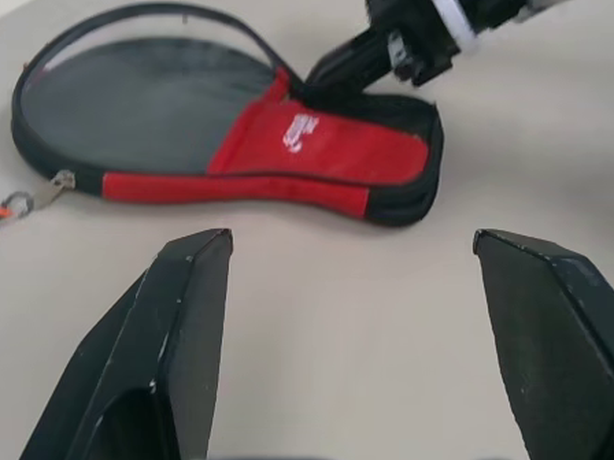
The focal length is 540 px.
In this image, the depth of the spot at (8, 229) is roughly 12 inches.
Comparing the spot at (407, 86) with the spot at (521, 304), the object at greater depth is the spot at (407, 86).
Of the spot at (221, 167) and the spot at (214, 245), the lower depth value goes to the spot at (214, 245).
The distance from the camera to the spot at (184, 279) comes out to 3 inches.
Looking through the camera, the spot at (407, 74) is about 13 inches away.
Straight-line distance, the spot at (407, 74) to the spot at (521, 304): 10 inches.
